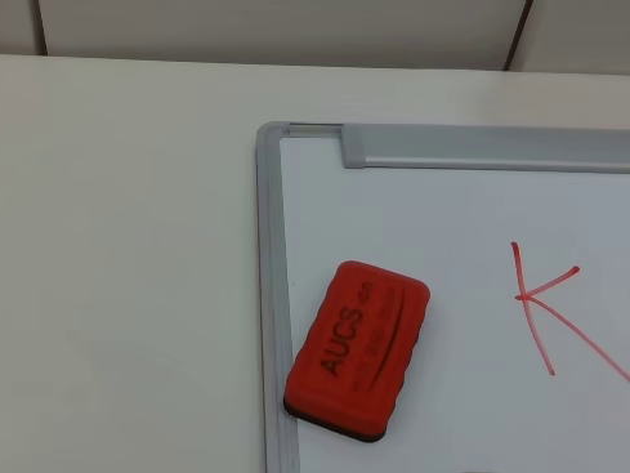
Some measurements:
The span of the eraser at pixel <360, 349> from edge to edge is 6 cm.
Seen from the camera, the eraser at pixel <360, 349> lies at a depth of 44 cm.
